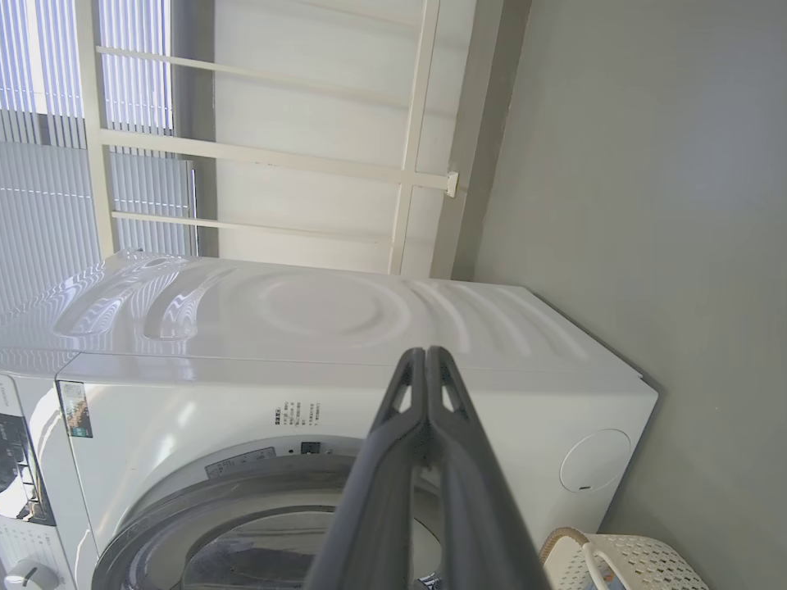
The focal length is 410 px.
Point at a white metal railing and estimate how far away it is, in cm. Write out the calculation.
Position in the image: (102, 136)
Edge pixels: (86, 137), (420, 137)
Span in the image = 420 - 86 = 334 px
Real span ≈ 79.4 cm
Distance = focal length * real span / span in the image = 410 * 79.4 / 334 = 97.5 cm
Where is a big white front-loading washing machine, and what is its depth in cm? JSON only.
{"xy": [164, 398], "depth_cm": 37.8}
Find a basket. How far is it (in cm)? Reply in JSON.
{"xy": [601, 558], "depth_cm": 44.2}
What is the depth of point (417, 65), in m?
1.012
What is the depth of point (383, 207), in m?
1.167
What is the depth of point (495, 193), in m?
1.029
